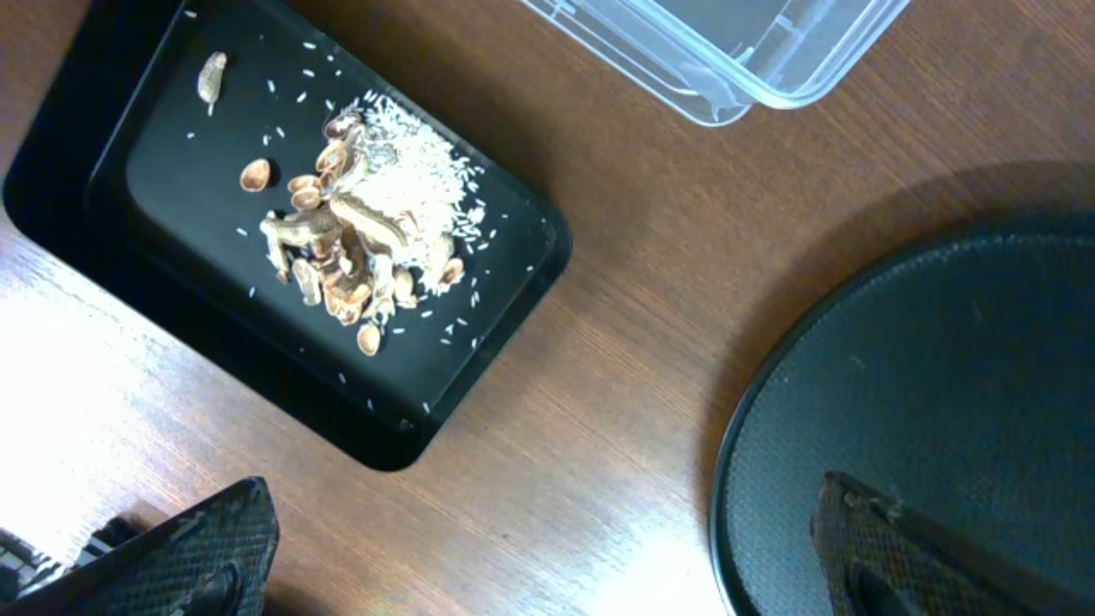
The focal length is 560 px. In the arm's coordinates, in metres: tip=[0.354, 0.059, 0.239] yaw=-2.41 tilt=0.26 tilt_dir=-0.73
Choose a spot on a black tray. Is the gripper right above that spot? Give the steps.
Black tray: pixel (124, 195)
Where the gripper would land: (559, 284)
Gap right in the image ~ -0.266 m
Gap up in the image ~ 0.052 m
Image right, in the arm's axes = (cos(yaw), sin(yaw)) = (cos(-2.41), sin(-2.41)) = (-0.744, -0.668)
Image up, in the arm's axes = (-sin(yaw), cos(yaw)) = (0.668, -0.744)
Move = gap right * image right + gap up * image up = -0.266 * (-0.744, -0.668) + 0.052 * (0.668, -0.744) = (0.233, 0.139) m
New position = tip + move = (0.354, 0.059) + (0.233, 0.139) = (0.587, 0.198) m
Length of the move = sqrt(0.233**2 + 0.139**2) = 0.271 m
Lined up (within 0.02 m)? 0.271 >= 0.02, so no
